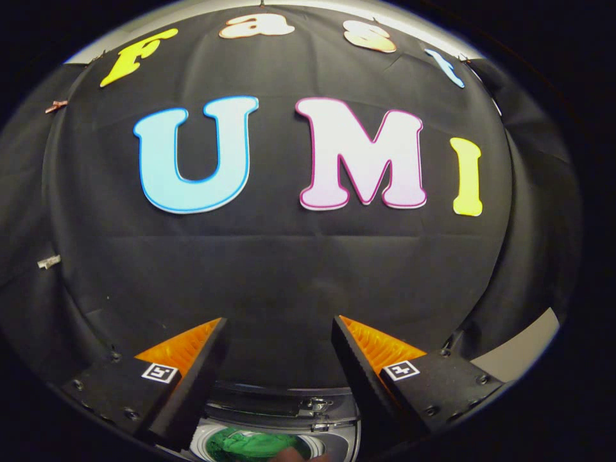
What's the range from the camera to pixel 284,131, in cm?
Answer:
~43.0 centimetres.
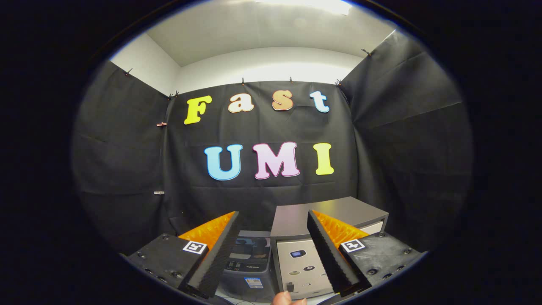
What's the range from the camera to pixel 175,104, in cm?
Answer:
~106.6 centimetres.
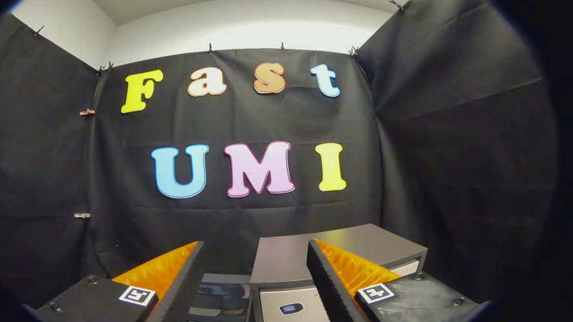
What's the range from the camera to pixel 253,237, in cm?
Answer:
~102.2 centimetres.
